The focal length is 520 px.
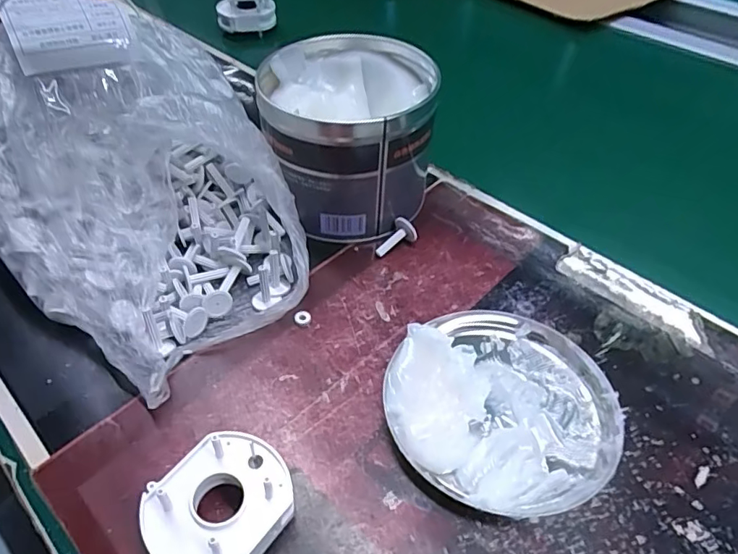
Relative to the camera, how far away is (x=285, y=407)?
30.5 cm

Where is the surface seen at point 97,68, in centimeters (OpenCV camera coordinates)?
(-17.7, -13.5, 33.6)

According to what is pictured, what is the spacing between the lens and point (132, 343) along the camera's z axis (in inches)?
12.19

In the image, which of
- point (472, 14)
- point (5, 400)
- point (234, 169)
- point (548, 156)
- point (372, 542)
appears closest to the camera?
point (372, 542)

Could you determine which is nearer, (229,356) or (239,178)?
(229,356)

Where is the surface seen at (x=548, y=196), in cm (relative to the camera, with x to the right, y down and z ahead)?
(30.5, -13.5, 93.8)

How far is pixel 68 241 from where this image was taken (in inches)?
13.06

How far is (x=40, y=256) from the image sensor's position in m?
0.326

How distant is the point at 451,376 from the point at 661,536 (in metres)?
0.127

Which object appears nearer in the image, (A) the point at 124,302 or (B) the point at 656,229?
(A) the point at 124,302

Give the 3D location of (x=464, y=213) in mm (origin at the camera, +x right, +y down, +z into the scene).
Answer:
(76, -50, 434)

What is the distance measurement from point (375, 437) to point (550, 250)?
0.203 metres

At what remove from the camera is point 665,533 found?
26.8 centimetres

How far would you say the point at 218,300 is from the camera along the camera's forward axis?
13.54 inches

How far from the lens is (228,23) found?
0.645 metres

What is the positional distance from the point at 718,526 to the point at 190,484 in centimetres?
26.5

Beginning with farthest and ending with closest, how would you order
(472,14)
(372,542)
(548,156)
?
(548,156) > (472,14) > (372,542)

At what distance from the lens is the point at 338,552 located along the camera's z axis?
251mm

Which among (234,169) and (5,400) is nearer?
(5,400)

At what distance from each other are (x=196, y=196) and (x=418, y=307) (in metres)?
0.190

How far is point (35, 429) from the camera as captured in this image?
0.948 ft

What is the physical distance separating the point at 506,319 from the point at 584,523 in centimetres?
12.9

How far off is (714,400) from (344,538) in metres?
0.233
